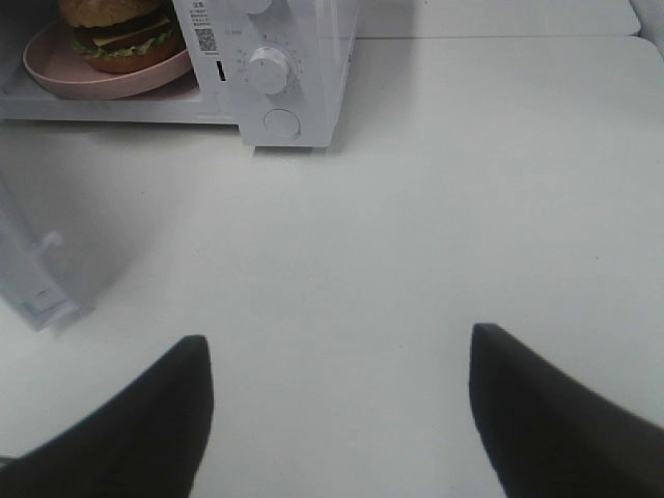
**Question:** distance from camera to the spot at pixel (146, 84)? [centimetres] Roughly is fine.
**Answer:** About 53 cm.

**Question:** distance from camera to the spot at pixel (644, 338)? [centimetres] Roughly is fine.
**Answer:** About 38 cm.

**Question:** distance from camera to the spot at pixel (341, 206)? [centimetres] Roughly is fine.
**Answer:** About 49 cm.

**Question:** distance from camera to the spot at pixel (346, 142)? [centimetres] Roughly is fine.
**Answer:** About 55 cm.

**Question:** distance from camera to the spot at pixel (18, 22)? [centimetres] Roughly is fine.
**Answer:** About 66 cm.

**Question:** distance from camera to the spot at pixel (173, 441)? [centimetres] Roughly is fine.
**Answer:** About 9 cm.

